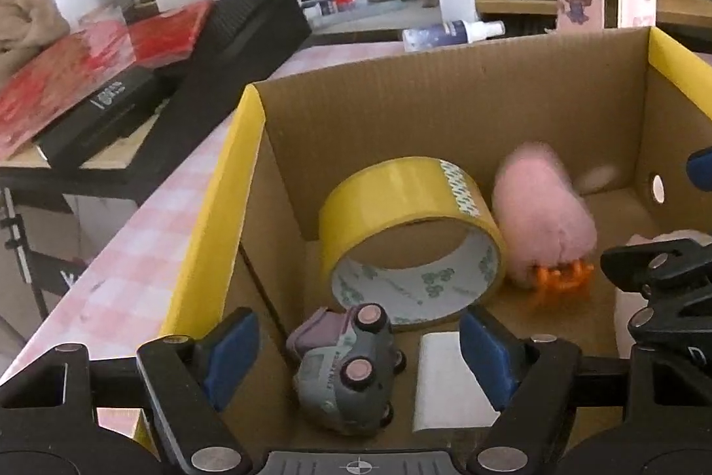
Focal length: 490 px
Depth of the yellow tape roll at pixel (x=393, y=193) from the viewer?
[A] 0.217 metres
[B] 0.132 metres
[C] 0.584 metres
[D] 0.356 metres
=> A
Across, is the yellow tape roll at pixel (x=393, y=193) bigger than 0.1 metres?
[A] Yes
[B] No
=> B
